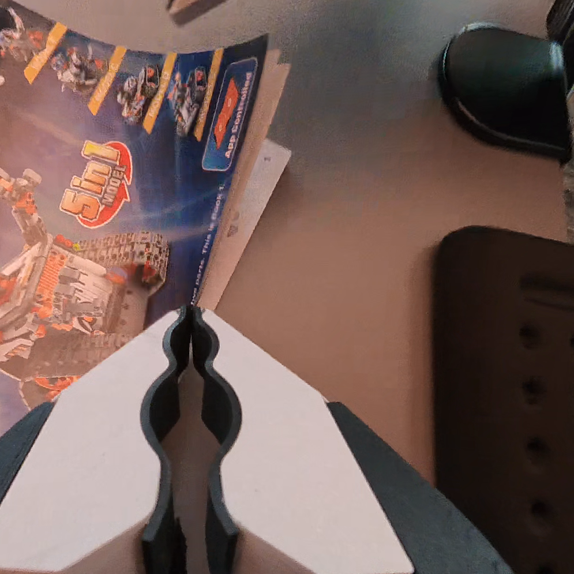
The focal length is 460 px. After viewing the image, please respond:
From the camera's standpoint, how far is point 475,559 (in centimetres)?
6.7

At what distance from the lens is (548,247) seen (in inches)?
8.66

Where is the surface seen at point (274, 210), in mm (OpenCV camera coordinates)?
(-9, -28, 198)

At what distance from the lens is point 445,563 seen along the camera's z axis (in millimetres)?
65

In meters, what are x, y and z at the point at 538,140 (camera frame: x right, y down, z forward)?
(0.110, -0.062, 0.260)

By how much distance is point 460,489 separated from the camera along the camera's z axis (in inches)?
6.97

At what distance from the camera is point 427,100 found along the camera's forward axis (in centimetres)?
24.9

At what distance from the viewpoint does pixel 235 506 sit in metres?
0.068

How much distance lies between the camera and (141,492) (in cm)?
6.7

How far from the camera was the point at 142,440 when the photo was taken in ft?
0.256

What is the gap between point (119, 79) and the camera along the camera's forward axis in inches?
7.43
